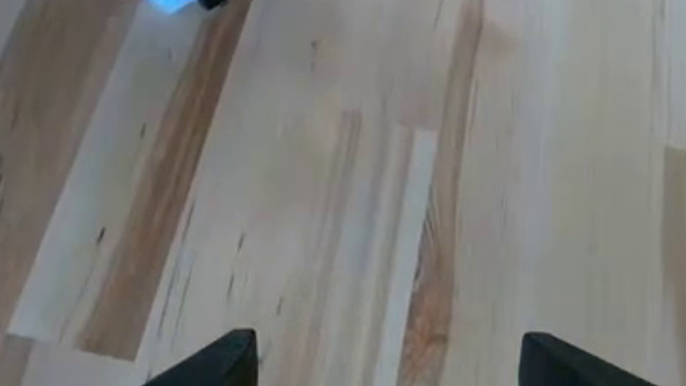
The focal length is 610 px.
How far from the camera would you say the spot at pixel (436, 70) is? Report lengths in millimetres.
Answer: 264
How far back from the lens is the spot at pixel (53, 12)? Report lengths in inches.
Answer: 10.2
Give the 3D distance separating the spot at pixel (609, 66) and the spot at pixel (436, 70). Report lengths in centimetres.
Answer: 7.8
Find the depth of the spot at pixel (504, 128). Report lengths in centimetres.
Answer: 25.5
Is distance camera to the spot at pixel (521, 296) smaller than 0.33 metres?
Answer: Yes
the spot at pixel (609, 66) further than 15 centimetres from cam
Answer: Yes
